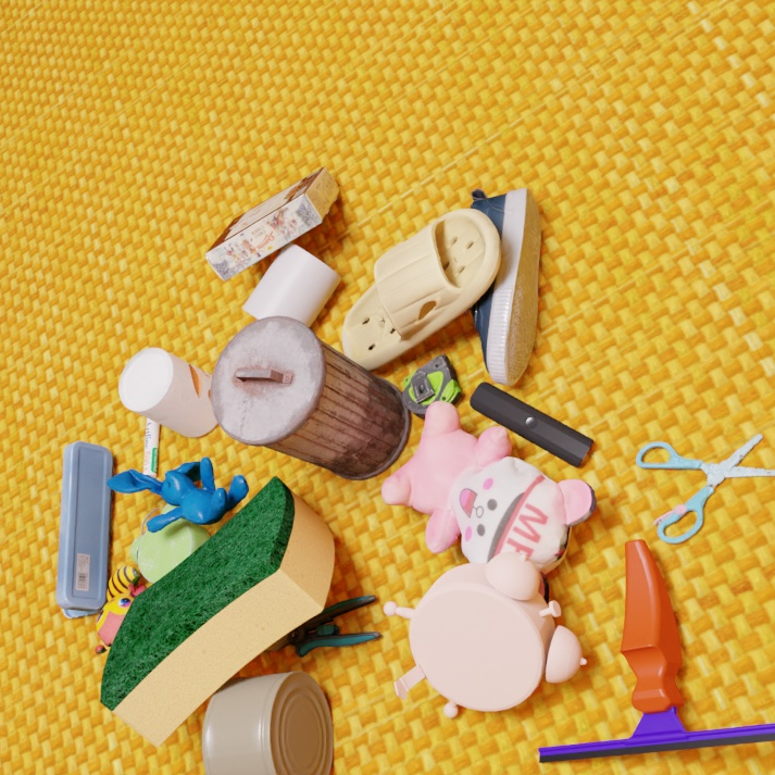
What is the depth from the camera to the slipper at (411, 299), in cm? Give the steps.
Edges: (341, 340), (498, 232)
Actual size across the line of sight: about 20.5 cm
Apparent size = sqrt((498 - 341)^2 + (340 - 232)^2) = 191 px
Focal length: about 1000 px
Distance = focal length * actual size / apparent size = 1000 * 20.5 / 191 = 107.3 cm
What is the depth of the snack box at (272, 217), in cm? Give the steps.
Edges: (208, 262), (338, 186)
Actual size across the line of sight: about 18.3 cm
Apparent size = sqrt((338 - 208)^2 + (262 - 186)^2) = 151 px
Distance = focal length * actual size / apparent size = 1000 * 18.3 / 151 = 121.2 cm
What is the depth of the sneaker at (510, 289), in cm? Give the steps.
Edges: (508, 191), (511, 385)
Actual size across the line of sight: about 20.9 cm
Apparent size = sqrt((511 - 508)^2 + (385 - 191)^2) = 194 px
Distance = focal length * actual size / apparent size = 1000 * 20.9 / 194 = 107.7 cm
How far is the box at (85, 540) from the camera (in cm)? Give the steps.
Edges: (90, 443), (81, 617)
Actual size across the line of sight: about 21.5 cm
Apparent size = sqrt((90 - 81)^2 + (617 - 443)^2) = 174 px
Distance = focal length * actual size / apparent size = 1000 * 21.5 / 174 = 123.6 cm
